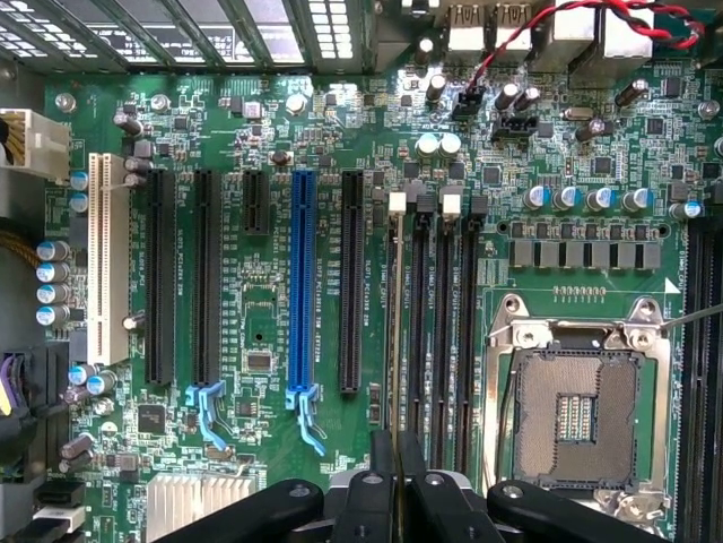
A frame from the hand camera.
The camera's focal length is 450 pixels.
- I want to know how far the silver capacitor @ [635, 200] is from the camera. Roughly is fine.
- 18 centimetres
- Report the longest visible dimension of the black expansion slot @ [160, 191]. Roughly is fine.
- 9 centimetres
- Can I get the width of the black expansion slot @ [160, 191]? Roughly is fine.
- 1 centimetre
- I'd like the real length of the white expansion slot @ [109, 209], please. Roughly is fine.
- 9 centimetres
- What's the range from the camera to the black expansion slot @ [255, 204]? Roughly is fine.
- 18 centimetres
